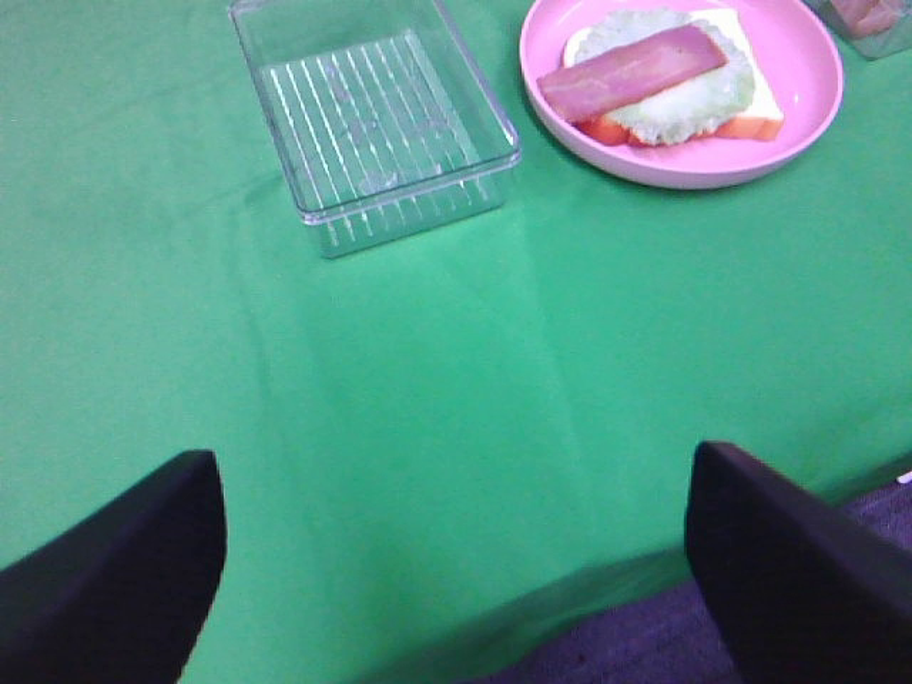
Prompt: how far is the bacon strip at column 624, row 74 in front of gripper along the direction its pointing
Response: Around 38.0 centimetres

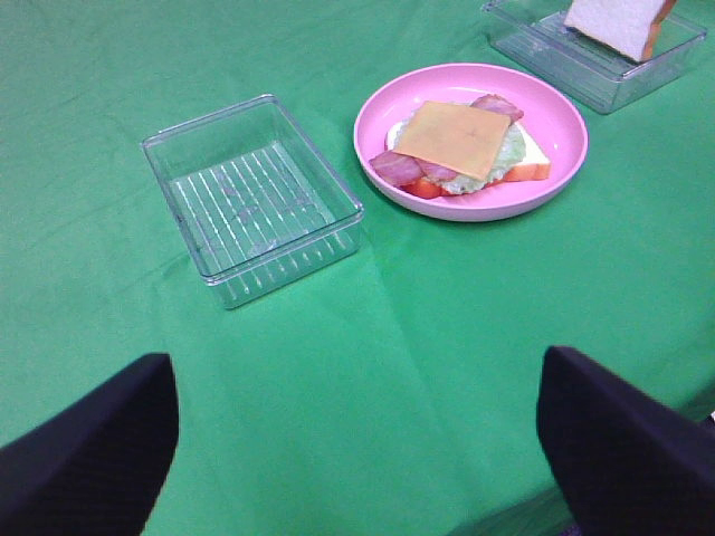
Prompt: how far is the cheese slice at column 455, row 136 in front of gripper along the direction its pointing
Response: Around 40.0 centimetres

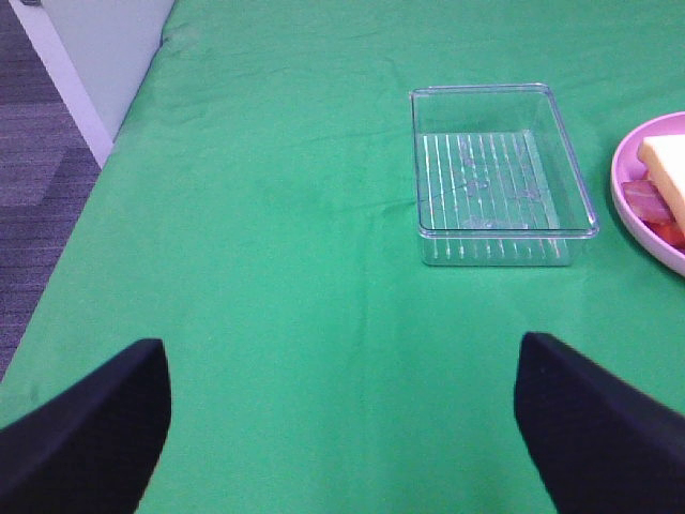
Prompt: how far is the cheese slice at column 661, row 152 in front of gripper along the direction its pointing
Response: Around 32.9 centimetres

